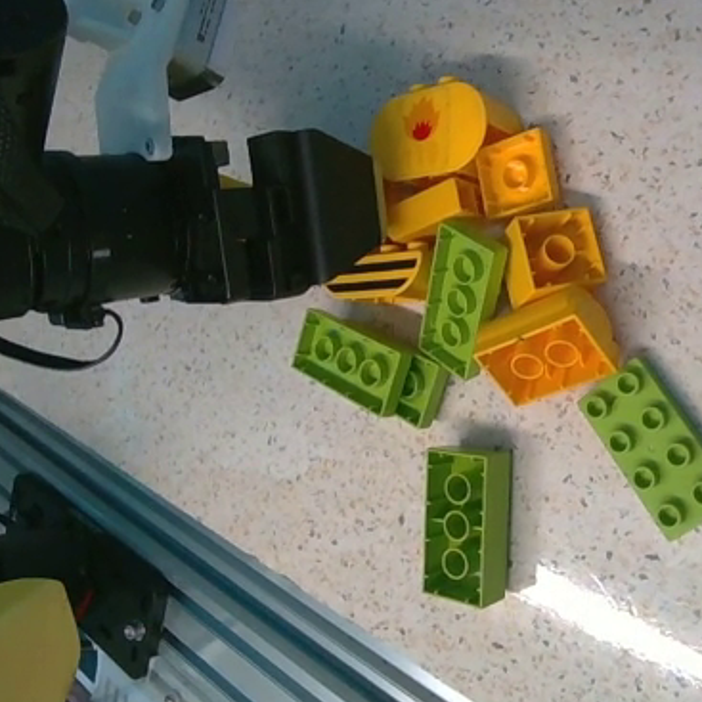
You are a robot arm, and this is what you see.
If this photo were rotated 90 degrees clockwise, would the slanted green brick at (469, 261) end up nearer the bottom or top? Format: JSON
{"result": "bottom"}
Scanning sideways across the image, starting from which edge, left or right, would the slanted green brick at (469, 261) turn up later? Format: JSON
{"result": "left"}
